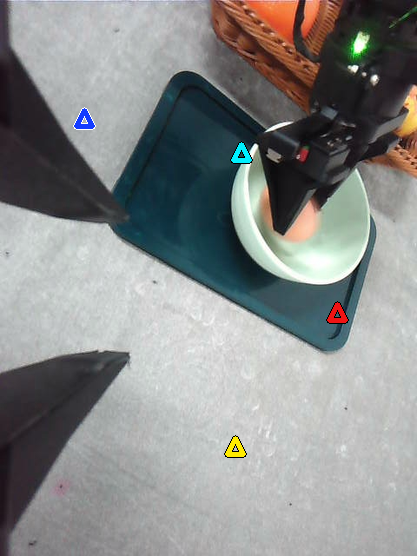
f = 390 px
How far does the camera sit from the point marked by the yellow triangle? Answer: Around 13.3 inches
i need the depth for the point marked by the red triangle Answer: Around 15.8 inches
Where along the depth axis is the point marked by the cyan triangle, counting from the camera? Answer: Around 14.3 inches
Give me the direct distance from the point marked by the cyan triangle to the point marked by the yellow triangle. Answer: Around 10.3 inches
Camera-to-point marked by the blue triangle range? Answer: Around 11.8 inches
